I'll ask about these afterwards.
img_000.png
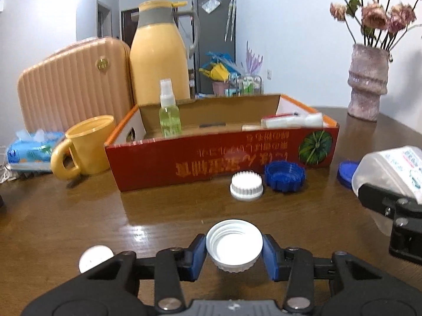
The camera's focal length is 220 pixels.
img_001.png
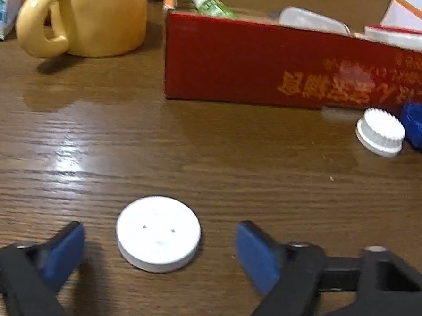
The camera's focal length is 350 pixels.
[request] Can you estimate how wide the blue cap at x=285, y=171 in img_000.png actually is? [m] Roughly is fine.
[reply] 0.05 m
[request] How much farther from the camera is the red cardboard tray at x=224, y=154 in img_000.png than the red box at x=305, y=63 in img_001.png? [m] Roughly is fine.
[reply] 0.04 m
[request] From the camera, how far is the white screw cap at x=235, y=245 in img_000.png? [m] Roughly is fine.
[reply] 0.15 m
